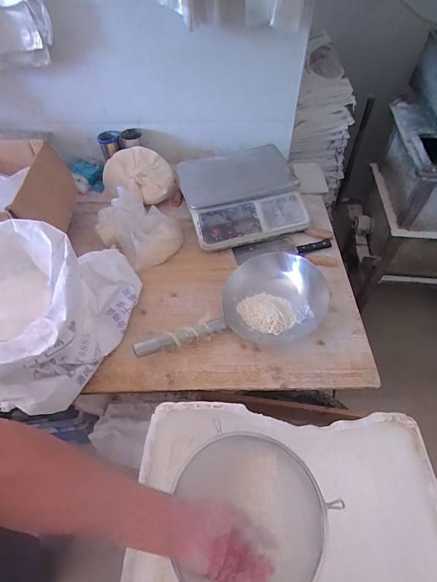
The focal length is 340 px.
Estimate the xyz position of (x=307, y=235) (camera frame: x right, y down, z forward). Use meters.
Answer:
(0.257, -0.160, 0.992)

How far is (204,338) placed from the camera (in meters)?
0.780

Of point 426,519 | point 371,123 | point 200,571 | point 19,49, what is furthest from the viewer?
point 371,123

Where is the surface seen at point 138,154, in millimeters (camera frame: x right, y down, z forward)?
(-248, -422, 1062)

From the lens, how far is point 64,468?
383mm

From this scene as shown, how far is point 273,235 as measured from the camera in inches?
38.50

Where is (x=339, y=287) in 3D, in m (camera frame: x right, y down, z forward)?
(0.314, -0.009, 0.894)

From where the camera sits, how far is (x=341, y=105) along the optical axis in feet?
4.068

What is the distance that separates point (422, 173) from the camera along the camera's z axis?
1.086 meters

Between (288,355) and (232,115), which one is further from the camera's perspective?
(232,115)

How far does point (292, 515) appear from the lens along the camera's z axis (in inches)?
19.84

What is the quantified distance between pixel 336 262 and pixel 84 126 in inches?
36.99

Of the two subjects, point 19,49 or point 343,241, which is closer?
point 19,49

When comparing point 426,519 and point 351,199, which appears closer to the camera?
point 426,519

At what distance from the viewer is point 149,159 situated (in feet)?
3.491

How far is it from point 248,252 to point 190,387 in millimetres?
421

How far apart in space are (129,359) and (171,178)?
1.949 feet

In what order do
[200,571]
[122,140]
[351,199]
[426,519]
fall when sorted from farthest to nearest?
[351,199] > [122,140] > [426,519] > [200,571]

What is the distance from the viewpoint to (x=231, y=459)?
1.749 feet

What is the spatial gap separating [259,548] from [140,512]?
0.189 m

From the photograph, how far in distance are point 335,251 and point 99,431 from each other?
0.885 metres

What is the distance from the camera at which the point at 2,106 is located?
108.0 centimetres

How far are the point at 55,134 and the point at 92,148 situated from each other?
0.125 meters
